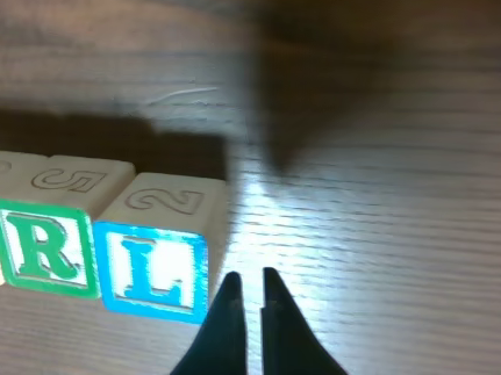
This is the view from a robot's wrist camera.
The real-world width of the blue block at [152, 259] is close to 3 cm.
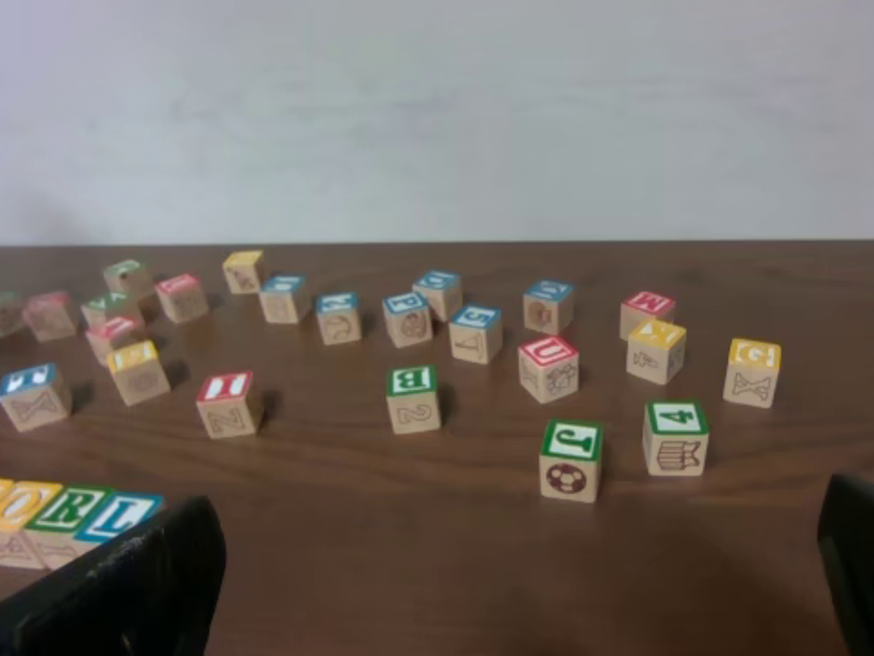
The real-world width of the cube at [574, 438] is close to 3 cm.
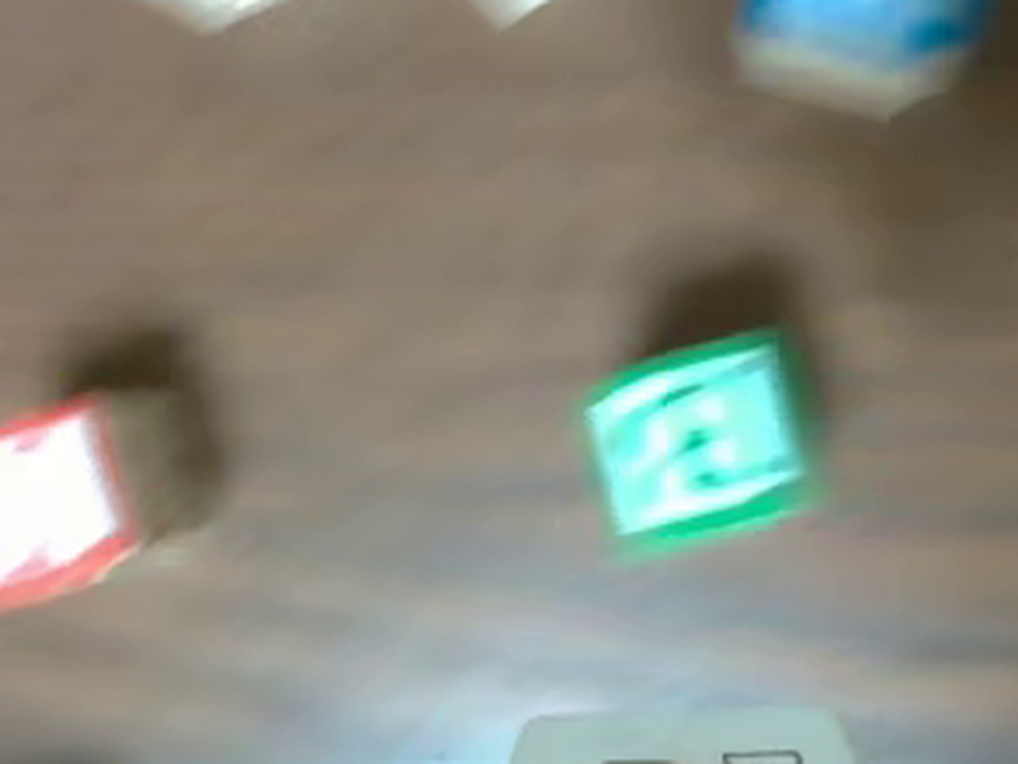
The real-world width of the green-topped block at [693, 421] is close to 3 cm.
